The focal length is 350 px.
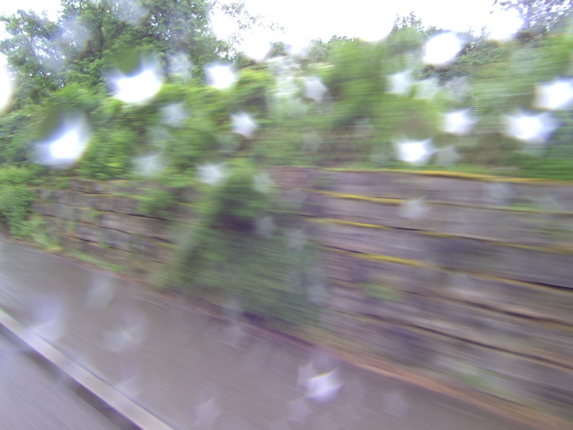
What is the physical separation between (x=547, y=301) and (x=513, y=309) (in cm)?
30

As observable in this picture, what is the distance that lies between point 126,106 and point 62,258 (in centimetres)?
369

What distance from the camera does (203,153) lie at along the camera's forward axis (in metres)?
7.06

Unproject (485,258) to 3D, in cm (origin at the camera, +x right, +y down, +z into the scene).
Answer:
(208, 44, 355)

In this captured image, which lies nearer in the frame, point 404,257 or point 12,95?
point 404,257

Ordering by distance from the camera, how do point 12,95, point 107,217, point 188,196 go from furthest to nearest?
point 12,95, point 107,217, point 188,196

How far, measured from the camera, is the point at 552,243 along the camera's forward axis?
333 centimetres

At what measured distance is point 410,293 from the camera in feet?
12.8

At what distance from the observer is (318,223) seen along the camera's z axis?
191 inches

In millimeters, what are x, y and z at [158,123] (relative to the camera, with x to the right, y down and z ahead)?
(-2786, -1908, 7970)

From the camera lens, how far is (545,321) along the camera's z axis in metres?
3.19

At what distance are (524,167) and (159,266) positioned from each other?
19.0 feet

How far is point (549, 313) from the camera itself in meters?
3.13

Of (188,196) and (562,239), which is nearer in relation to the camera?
(562,239)

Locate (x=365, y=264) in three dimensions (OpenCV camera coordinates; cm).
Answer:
(96, 58, 424)

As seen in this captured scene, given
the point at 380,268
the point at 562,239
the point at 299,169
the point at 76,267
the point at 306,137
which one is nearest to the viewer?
the point at 562,239

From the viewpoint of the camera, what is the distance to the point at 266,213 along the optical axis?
502 cm

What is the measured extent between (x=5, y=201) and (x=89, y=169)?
2.99 m

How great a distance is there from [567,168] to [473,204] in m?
0.97

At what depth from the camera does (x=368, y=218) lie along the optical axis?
4418mm

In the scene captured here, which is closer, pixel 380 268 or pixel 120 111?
pixel 380 268

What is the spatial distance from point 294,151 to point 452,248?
3.09 meters

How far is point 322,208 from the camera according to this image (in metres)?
4.90
